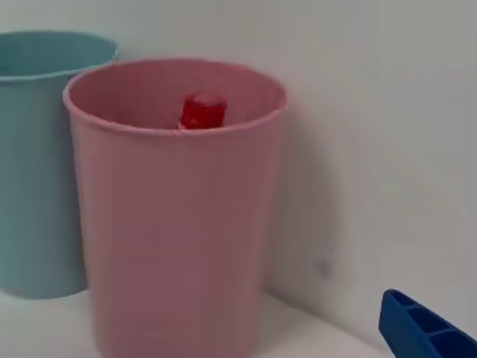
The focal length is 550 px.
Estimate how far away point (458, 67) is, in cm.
36.0
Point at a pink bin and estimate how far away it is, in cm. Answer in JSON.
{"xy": [175, 247], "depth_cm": 36.9}
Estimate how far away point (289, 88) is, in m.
0.445
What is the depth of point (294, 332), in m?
0.485
